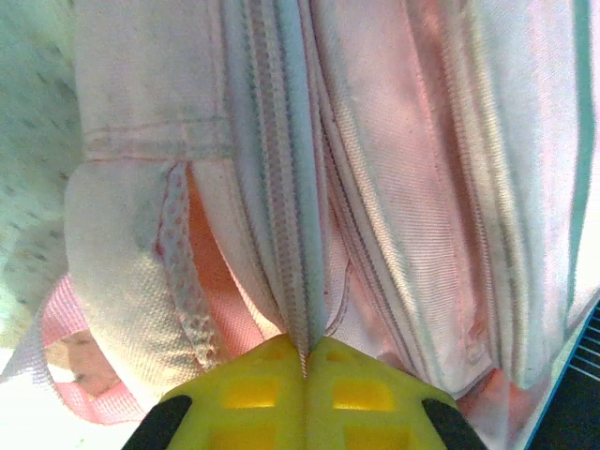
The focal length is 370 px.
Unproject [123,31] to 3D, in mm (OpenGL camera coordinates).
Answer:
(-41, 45, -84)

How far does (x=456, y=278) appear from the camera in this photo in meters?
0.129

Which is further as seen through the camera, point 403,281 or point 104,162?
point 403,281

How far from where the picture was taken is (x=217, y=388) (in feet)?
0.217

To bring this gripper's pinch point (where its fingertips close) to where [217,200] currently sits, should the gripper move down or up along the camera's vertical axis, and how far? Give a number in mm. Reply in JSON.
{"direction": "up", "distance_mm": 40}

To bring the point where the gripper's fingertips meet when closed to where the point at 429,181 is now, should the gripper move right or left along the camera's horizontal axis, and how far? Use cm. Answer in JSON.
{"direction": "right", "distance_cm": 4.0}

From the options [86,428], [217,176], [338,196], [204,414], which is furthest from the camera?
[86,428]

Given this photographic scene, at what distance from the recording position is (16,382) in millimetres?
105

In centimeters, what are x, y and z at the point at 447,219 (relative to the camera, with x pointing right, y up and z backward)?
(4.9, 0.2, -12.1)

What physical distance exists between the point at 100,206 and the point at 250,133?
39mm

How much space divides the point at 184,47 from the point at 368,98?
49mm

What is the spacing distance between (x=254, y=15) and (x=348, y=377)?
0.254 ft

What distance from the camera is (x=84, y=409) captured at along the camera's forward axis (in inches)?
4.69

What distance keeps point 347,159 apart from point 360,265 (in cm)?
3.5

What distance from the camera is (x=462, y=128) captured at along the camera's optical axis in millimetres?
109

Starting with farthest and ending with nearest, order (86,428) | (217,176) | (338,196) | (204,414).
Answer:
(86,428) → (338,196) → (217,176) → (204,414)

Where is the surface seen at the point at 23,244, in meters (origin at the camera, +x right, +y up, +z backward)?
(-0.083, -0.006, -0.109)

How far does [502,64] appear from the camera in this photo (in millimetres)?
100

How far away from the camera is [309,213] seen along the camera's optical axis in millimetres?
87

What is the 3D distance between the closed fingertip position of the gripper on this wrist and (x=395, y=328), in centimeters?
4.5

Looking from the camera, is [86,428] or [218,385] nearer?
[218,385]

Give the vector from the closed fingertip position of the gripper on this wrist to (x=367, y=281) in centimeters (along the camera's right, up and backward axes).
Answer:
(2.1, 1.6, -2.6)

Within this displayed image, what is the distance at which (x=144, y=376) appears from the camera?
91 mm

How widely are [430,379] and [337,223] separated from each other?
0.240 feet

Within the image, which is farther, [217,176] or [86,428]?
[86,428]

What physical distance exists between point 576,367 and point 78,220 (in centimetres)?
74.8

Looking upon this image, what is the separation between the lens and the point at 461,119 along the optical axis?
0.108 meters
